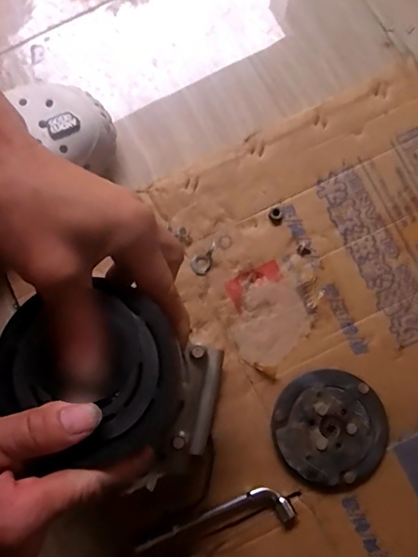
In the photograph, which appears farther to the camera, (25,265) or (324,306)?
(324,306)

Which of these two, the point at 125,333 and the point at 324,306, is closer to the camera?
the point at 125,333

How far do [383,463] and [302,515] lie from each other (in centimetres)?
8.7

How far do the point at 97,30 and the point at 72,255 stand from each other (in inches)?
16.10

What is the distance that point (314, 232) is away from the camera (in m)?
0.49

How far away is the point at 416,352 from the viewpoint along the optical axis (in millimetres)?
465

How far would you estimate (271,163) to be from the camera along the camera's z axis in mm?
498

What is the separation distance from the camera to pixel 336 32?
0.55 meters

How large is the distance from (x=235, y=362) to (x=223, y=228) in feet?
0.44

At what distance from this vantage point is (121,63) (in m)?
0.54

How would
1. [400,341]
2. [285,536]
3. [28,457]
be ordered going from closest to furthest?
1. [28,457]
2. [285,536]
3. [400,341]

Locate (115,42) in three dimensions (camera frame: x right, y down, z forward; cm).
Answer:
(-10.2, -25.5, 54.4)

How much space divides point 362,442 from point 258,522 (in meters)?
0.12

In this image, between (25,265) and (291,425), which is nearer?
(25,265)

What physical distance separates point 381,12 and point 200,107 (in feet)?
0.72

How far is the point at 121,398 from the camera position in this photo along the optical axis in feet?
0.84

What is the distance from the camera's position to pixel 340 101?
0.51 metres

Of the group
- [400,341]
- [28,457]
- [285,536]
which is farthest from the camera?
[400,341]

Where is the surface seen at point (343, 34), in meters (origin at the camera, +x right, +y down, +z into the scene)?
(0.142, -0.259, 0.552)

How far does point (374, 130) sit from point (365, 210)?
3.22 inches

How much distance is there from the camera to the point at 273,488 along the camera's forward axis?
0.42 metres

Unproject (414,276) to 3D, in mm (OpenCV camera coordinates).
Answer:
(196, 0, 476)

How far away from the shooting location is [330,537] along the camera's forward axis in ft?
1.34
